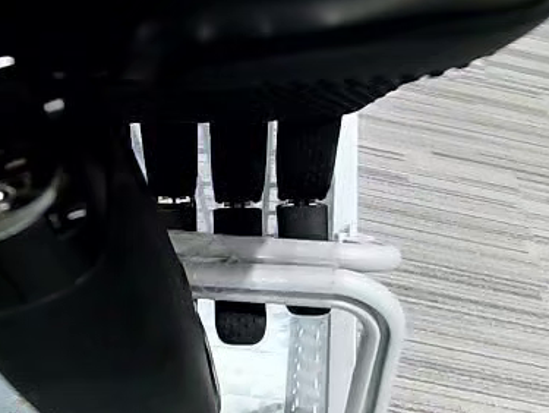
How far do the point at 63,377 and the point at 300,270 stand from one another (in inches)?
2.36

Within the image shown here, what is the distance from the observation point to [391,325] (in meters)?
0.12

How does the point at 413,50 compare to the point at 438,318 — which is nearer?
the point at 413,50

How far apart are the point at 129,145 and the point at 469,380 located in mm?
787

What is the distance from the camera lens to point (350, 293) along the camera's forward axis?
109mm

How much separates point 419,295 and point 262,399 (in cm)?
43.9

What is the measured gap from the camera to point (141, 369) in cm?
6.9

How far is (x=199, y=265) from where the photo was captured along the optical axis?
0.343 ft

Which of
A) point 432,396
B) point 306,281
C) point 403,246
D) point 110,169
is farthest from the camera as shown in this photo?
point 403,246

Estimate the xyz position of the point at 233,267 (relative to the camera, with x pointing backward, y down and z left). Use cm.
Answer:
(-10.5, 1.5, 1.0)

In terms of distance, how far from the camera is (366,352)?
0.13 metres

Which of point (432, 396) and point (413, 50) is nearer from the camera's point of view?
point (413, 50)

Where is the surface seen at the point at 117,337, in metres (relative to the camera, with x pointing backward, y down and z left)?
(-0.062, 0.020, 0.023)

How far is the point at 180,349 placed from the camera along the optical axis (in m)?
0.07

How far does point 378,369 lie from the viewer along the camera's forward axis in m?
0.14

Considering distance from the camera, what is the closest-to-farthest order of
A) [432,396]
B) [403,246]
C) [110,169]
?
[110,169] → [432,396] → [403,246]

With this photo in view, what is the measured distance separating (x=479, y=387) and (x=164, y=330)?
779mm

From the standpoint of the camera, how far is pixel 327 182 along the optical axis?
123 mm

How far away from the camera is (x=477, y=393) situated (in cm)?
71.4

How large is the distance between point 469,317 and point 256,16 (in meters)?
0.85

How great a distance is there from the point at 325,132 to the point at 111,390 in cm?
7.4

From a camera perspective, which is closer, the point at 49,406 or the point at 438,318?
the point at 49,406

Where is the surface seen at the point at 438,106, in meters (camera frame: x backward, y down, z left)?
(-1.189, -0.237, -0.388)
